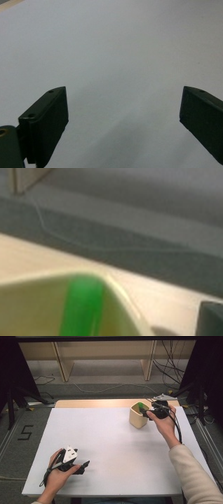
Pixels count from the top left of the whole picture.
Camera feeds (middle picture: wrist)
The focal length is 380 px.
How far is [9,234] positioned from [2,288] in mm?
1463

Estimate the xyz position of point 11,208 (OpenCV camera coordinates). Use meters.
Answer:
(-0.467, -0.204, 1.731)

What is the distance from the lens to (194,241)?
5.561ft

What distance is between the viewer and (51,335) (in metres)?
0.191

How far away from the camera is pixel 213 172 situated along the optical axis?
2.226 metres

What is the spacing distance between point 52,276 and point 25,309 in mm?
22

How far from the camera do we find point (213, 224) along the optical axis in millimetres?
1815

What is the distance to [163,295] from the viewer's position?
0.374 m

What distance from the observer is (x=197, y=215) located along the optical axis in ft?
6.108

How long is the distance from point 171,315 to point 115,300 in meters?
0.194

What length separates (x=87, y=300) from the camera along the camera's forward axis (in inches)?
6.38

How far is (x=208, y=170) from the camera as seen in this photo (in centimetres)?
223.3

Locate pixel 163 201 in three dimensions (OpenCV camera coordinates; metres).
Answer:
(0.232, -0.233, 1.923)

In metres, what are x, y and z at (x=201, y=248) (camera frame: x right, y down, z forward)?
(0.353, -0.008, 1.657)

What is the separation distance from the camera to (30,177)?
1845mm

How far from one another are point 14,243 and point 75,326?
27.5 centimetres
